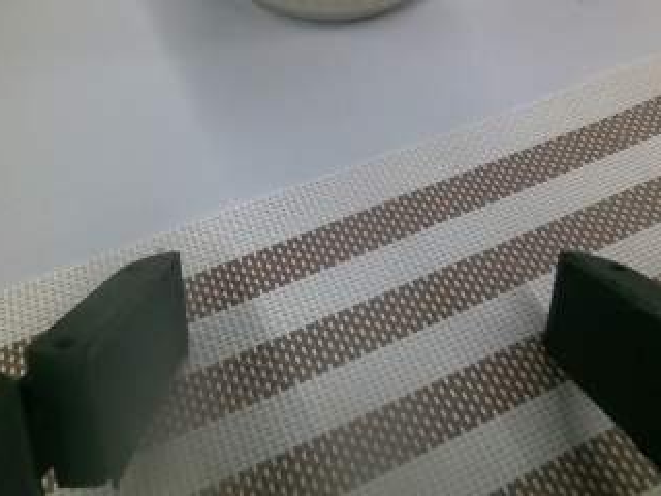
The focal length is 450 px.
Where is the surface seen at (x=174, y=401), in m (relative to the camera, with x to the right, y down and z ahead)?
(-0.033, 0.033, 0.096)

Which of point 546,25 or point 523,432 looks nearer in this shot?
point 523,432

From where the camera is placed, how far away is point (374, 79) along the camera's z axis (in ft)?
0.466

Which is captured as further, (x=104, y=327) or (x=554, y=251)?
(x=554, y=251)

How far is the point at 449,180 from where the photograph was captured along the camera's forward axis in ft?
0.404

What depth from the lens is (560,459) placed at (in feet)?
0.295

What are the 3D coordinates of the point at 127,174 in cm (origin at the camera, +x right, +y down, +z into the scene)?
(-5.7, -2.1, 12.5)

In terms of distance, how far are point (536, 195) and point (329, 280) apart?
0.199ft

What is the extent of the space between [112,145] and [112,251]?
36 millimetres

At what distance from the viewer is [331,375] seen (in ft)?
0.322

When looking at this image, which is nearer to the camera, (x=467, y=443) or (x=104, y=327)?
(x=104, y=327)

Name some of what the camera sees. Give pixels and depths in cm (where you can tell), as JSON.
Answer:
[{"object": "cream vessel", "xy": [327, 7]}, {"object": "placemat", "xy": [465, 311], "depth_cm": 10.5}]

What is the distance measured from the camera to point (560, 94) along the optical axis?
13.9cm

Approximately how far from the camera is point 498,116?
0.134 m

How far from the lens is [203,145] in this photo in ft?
0.426

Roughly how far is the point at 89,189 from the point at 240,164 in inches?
1.66

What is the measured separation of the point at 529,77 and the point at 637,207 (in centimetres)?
5.2

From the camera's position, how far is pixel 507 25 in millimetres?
154
